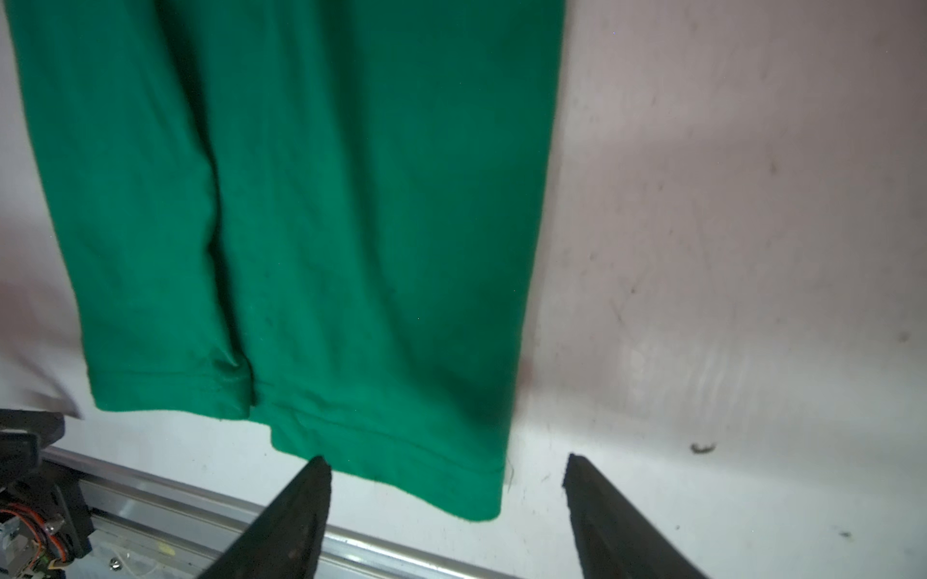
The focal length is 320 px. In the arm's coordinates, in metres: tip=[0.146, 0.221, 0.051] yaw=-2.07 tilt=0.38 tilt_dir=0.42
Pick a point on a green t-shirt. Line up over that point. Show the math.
Green t-shirt: at (291, 159)
Where the gripper would land: (468, 406)
Gap right in the picture ≈ -0.068 m
Gap up in the picture ≈ 0.086 m
Picture right, in the arm's axes = (cos(yaw), sin(yaw)) = (cos(-2.07), sin(-2.07)) = (-0.479, -0.878)
Picture up, in the arm's axes = (-sin(yaw), cos(yaw)) = (0.878, -0.479)
Move = gap right * picture right + gap up * picture up = -0.068 * (-0.479, -0.878) + 0.086 * (0.878, -0.479) = (0.108, 0.019) m
Target = tip + move = (0.146, 0.221) + (0.108, 0.019) = (0.254, 0.240) m
Length of the move = sqrt(0.108^2 + 0.019^2) = 0.110 m
Lined up to begin with (within 0.02 m)? 0.110 >= 0.02, so no
